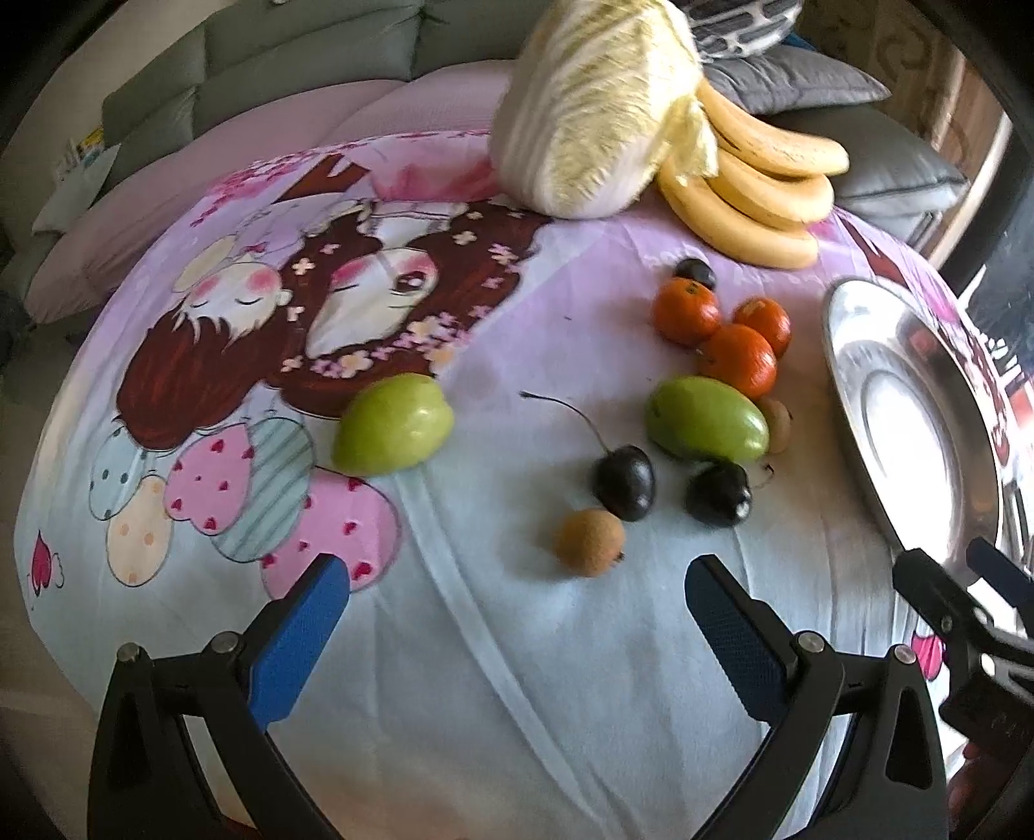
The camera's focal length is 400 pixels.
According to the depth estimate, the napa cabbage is 15.3 cm from the camera.
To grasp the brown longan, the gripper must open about 2.6 cm.
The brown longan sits 13.4 cm from the camera.
